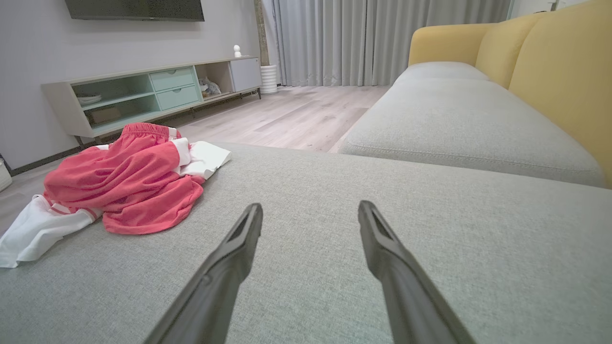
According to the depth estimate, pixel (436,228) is 24 cm from the camera.
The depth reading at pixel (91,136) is 155 cm.
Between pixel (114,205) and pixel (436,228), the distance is 37 cm.
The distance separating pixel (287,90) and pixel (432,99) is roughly 307 cm.
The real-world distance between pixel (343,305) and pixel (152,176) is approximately 27 cm.
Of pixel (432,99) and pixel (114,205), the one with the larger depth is pixel (432,99).
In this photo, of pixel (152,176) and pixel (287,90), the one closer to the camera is pixel (152,176).
